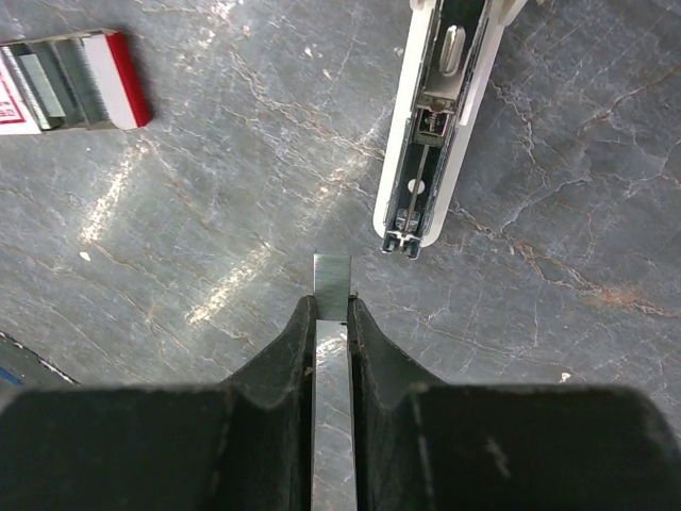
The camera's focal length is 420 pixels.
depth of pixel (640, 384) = 21.0 centimetres
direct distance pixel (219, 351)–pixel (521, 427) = 27.0 centimetres
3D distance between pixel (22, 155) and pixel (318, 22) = 18.3 centimetres
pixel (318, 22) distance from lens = 15.3 centimetres
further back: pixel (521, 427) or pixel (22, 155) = pixel (22, 155)
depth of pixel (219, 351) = 28.0 centimetres
